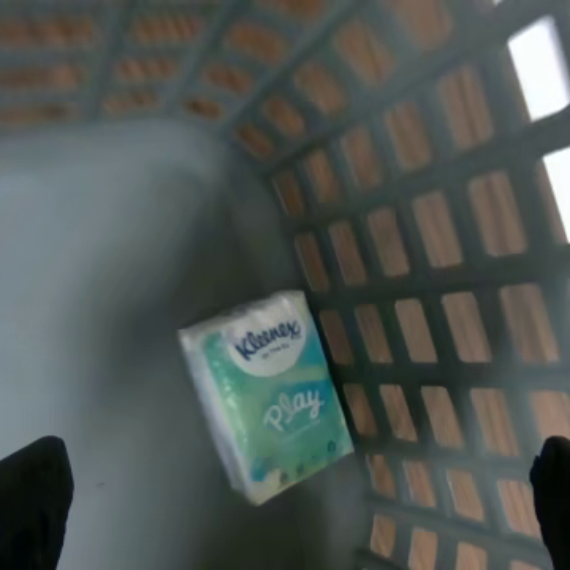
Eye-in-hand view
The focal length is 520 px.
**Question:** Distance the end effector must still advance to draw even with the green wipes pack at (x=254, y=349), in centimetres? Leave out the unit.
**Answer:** 10

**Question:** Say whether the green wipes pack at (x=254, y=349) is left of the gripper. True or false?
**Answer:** true

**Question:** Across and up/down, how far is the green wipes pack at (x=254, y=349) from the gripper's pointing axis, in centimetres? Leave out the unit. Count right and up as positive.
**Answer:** [-2, -4]

